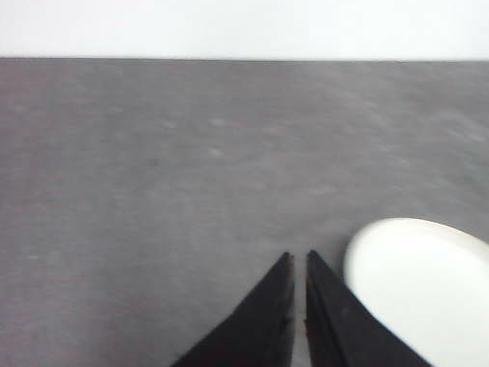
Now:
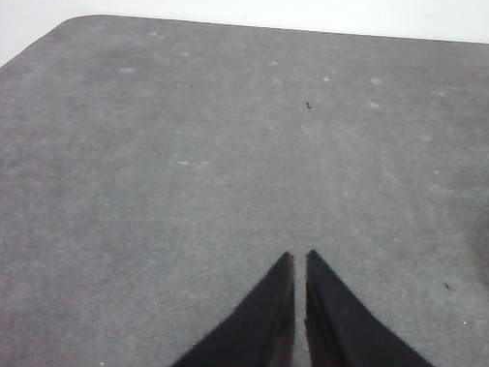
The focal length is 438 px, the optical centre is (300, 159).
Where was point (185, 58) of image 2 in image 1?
[16, 116]
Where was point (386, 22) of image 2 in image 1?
[226, 47]
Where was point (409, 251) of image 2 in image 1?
hidden
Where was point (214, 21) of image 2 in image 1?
[45, 56]
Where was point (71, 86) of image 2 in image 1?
out of view
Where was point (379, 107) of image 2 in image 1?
[219, 155]
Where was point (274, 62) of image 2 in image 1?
[115, 109]
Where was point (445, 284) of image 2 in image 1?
hidden
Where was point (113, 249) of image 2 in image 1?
out of view
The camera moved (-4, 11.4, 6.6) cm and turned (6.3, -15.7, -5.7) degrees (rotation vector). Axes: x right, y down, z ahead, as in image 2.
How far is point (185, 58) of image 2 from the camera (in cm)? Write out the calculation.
In image 1: (16, 116)
Lens distortion: small
Without the rotation = (16, 116) rotated by (-6.3, 15.7, 5.7) degrees = (168, 148)
Disparity in y = 148 − 58 = 90 px
Pixels from centre = 148 − 159 = -11 px
Depth = (focal length × move down − pixels from centre × move ahead) ÷ disparity = (438 × 11.4 − (-11) × 6.6) ÷ 90 = (4993.2 − (-72.6)) ÷ 90 = 5065.8 ÷ 90 = 56.3 cm
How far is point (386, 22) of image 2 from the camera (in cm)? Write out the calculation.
In image 1: (226, 47)
Lens distortion: small
Without the rotation = (226, 47) rotated by (-6.3, 15.7, 5.7) degrees = (356, 97)
Disparity in y = 97 − 22 = 75 px
Pixels from centre = 97 − 159 = -62 px
Depth = (focal length × move down − pixels from centre × move ahead) ÷ disparity = (438 × 11.4 − (-62) × 6.6) ÷ 75 = (4993.2 − (-409.2)) ÷ 75 = 5402.4 ÷ 75 = 72.0 cm
